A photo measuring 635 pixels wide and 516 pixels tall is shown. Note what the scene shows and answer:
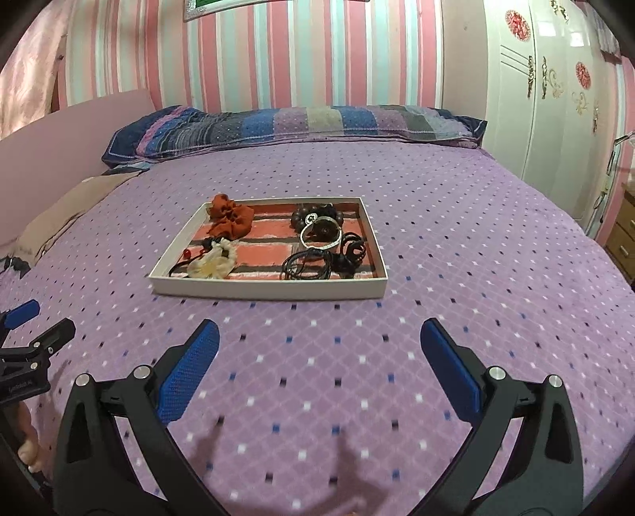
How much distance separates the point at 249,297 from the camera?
30.4 centimetres

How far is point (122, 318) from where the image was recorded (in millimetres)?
269

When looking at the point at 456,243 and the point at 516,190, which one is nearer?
the point at 456,243

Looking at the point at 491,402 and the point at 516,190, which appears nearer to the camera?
the point at 491,402

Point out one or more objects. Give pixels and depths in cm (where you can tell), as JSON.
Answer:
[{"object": "white wardrobe", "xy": [556, 99]}, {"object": "scrunchie", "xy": [232, 216], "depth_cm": 43.8}]

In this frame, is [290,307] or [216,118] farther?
[216,118]

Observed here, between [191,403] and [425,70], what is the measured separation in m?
2.050

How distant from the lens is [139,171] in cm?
92.2

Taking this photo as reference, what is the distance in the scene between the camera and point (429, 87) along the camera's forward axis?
136.2 cm

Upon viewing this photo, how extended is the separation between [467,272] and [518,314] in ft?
0.365

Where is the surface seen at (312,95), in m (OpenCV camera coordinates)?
(-0.031, -1.100, 1.471)

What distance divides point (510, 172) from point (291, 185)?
3.117 ft

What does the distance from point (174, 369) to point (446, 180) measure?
0.766m

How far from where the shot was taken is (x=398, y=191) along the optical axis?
0.577 m

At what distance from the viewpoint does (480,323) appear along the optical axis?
0.252m

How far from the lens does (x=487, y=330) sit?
0.241 metres

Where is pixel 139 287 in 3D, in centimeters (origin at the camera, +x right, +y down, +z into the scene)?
(-29.0, 5.6, 32.3)

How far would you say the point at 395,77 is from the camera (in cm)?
134.9
